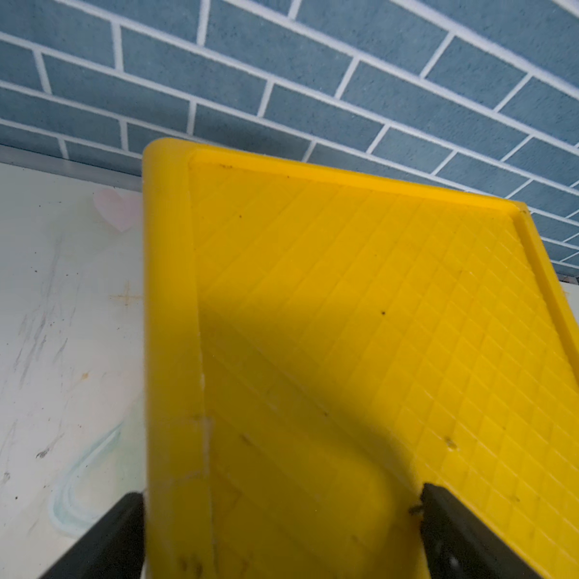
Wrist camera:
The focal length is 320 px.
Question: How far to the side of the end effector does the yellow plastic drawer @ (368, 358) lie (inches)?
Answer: Right: 1.1 in.

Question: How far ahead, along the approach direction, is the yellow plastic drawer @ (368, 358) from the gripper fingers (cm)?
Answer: Roughly 2.6 cm.

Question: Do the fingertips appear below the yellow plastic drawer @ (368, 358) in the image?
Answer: Yes.

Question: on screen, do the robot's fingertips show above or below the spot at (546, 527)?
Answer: Above.

